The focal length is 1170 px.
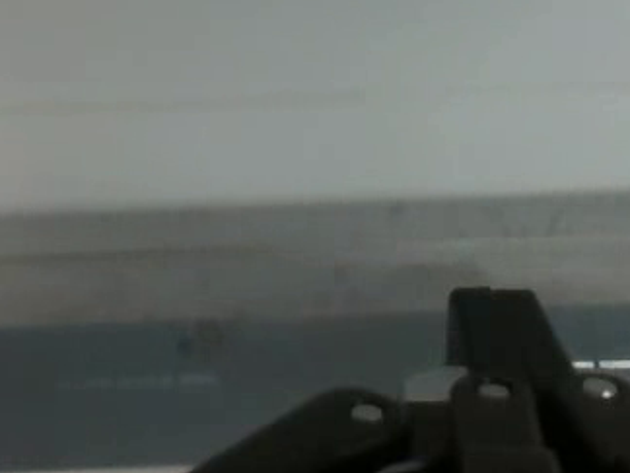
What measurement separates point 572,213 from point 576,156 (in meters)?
0.01

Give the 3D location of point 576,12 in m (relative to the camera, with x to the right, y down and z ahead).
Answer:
(0.049, -0.042, 0.218)

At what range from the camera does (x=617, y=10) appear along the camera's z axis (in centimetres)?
21.8

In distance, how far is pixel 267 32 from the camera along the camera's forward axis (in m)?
0.22

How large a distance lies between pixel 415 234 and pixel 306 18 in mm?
46

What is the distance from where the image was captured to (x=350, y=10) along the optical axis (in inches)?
8.71

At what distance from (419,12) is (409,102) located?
0.067 feet

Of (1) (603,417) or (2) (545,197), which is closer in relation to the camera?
(1) (603,417)

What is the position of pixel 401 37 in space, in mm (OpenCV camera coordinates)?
(16, -37, 218)

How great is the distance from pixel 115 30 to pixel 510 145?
0.08 meters

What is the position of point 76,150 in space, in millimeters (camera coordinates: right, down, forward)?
(-43, -15, 209)

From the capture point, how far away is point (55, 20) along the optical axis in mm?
223

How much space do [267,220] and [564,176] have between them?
0.05 metres

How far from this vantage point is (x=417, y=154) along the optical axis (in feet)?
0.68

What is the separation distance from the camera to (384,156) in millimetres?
206

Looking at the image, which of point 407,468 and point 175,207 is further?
point 175,207

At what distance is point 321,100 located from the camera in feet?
0.70

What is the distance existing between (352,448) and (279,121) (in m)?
0.09

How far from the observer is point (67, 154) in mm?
209

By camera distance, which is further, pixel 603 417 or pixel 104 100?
pixel 104 100

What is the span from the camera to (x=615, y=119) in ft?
0.68
